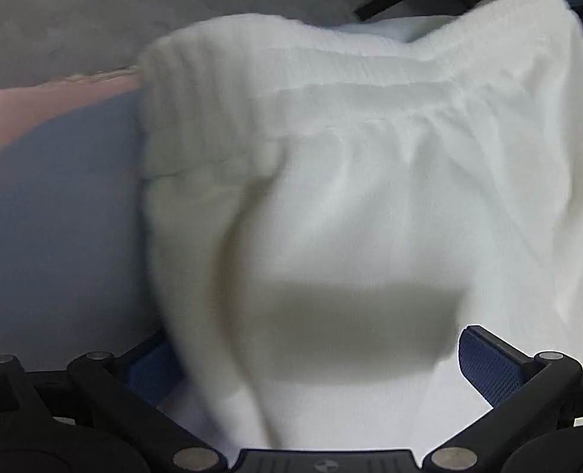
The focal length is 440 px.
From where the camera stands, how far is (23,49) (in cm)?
71.1

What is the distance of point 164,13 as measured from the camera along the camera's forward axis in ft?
2.944

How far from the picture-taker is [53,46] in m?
0.751

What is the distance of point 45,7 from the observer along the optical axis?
0.735 metres

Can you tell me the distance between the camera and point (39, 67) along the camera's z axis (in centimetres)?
73.2

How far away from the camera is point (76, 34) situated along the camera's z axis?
780mm

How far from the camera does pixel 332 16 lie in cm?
118.1

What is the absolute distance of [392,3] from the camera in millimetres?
1135
